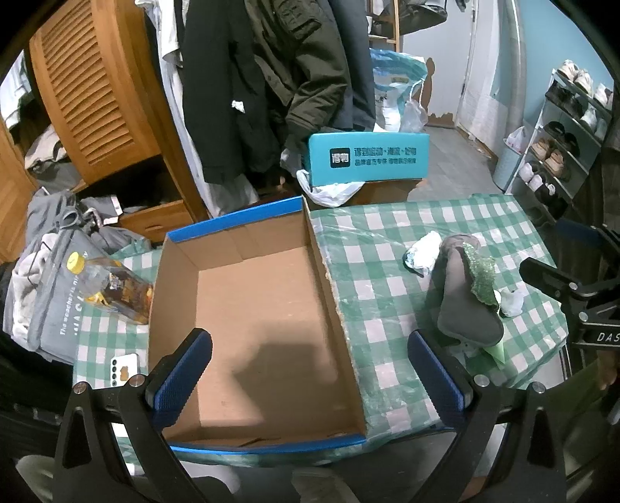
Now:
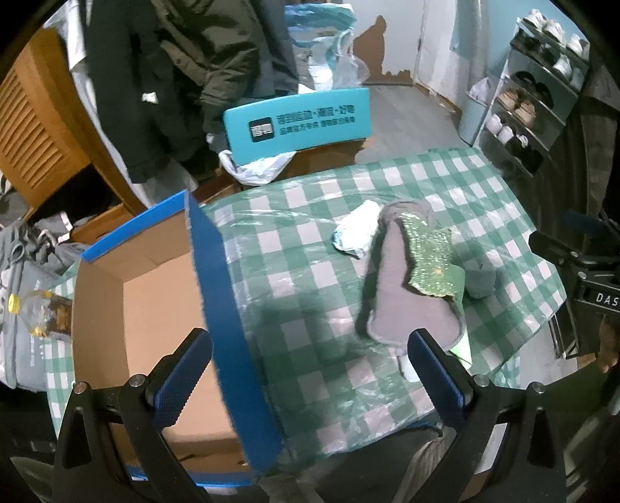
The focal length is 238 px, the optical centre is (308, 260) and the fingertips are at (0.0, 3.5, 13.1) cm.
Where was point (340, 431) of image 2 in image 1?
[406, 413]
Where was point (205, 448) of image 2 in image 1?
[276, 431]
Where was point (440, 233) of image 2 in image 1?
[487, 261]
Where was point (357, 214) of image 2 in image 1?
[425, 241]
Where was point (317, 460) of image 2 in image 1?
[385, 440]
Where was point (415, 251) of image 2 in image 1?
[473, 270]
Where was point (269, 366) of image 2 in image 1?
[354, 353]
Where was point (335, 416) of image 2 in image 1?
[402, 401]
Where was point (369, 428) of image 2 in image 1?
[428, 412]
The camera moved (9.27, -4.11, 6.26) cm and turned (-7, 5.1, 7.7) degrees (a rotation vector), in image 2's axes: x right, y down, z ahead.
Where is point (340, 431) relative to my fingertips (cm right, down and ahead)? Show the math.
Match in image 1: (406, 413)
Lens distortion: large, but it mostly cancels out here
Without the rotation = (406, 413) rotated by (7, -5.1, -7.7) degrees = (393, 359)
Parallax in y = 359 - 431 = -72 px
Pixels from centre = 359 - 260 = 99 px
Depth = (focal length * move down - pixels from centre * move ahead) / parallax = (238 * (-4.11) - 99 * 6.26) / (-72) = (-978.18 - 619.74) / (-72) = -1597.92 / (-72) = 22.2 cm
Right of the camera ~ 3.7 cm
Down from the camera ~ 19.7 cm
From the fingertips = (right, down, depth) - fingertips = (3.7, 19.7, 22.2) - (0.0, 3.5, 13.1) = (3.7, 16.2, 9.1) cm
Would the fingertips close on that exact spot? no
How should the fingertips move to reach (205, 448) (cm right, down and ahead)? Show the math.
Match in image 1: (276, 431)
Lens distortion: too large to triangulate
Estimated depth ~ 21.4 cm
Right of the camera ~ -13.3 cm
Down from the camera ~ 24.3 cm
From the fingertips = (right, down, depth) - fingertips = (-13.3, 24.3, 21.4) - (0.0, 3.5, 13.1) = (-13.3, 20.8, 8.3) cm
Would the fingertips close on that exact spot? no
